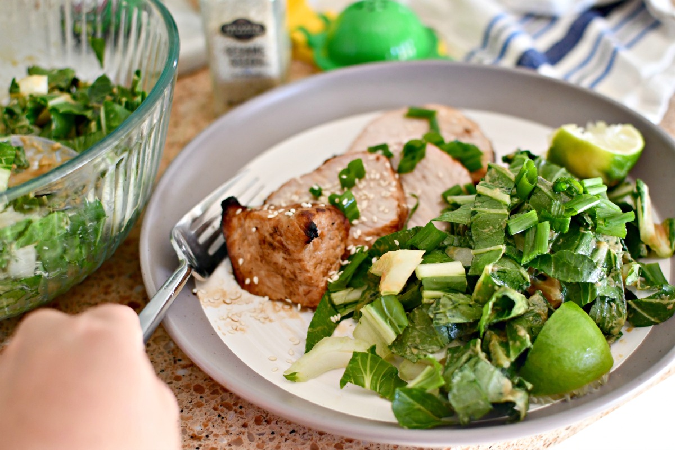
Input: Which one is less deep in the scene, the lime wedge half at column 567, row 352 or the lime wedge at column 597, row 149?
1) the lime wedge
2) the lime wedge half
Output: 2
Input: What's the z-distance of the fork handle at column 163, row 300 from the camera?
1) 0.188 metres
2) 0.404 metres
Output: 2
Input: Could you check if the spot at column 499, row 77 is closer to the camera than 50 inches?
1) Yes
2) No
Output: 1
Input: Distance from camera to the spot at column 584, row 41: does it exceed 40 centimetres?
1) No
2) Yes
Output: 2
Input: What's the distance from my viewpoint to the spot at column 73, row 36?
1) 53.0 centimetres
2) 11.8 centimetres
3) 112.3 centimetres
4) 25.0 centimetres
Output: 1
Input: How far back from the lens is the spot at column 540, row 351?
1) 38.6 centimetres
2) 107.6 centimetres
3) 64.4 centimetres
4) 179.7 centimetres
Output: 1
